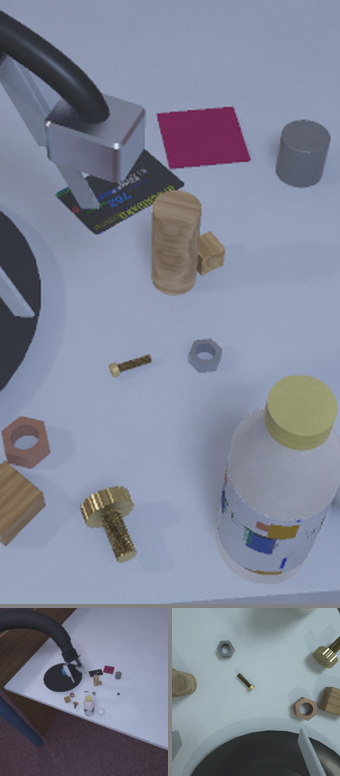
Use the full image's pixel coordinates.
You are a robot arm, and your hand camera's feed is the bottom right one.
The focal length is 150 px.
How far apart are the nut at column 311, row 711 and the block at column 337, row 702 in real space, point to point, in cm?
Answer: 3.3
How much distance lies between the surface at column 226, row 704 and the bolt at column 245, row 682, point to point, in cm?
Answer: 4.1
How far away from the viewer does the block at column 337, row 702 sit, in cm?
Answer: 17.4
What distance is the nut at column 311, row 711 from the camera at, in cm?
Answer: 18.6
